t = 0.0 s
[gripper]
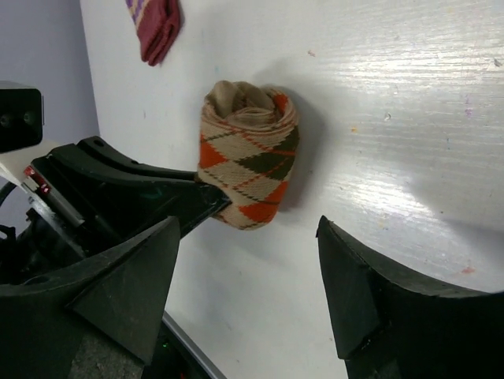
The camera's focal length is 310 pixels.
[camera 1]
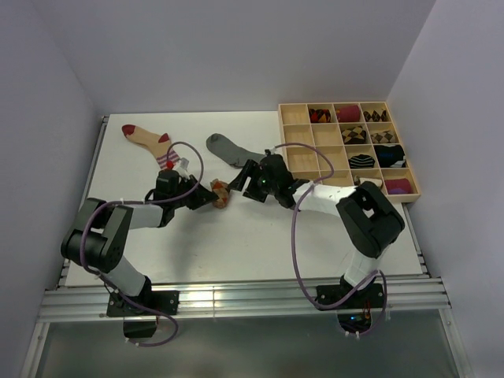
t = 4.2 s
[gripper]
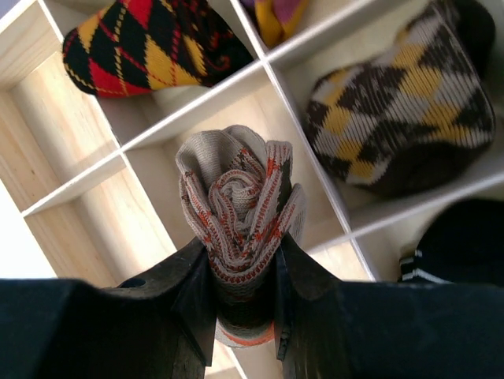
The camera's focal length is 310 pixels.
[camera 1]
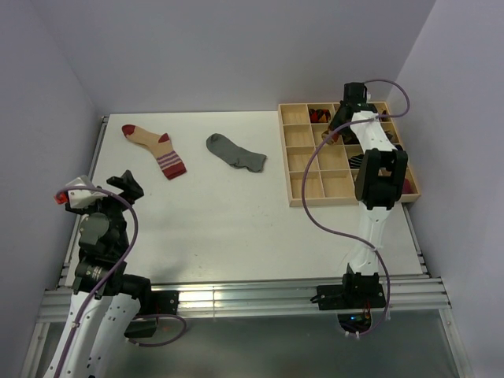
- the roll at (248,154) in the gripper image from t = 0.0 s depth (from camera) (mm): 183
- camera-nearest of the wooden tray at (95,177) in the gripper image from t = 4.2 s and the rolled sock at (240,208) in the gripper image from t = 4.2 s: rolled sock
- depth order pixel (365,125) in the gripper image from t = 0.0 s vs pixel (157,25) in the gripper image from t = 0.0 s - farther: pixel (157,25) in the gripper image from t = 0.0 s
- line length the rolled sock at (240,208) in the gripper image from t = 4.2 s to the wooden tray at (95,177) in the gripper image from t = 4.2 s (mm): 167
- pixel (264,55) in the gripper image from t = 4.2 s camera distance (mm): 168
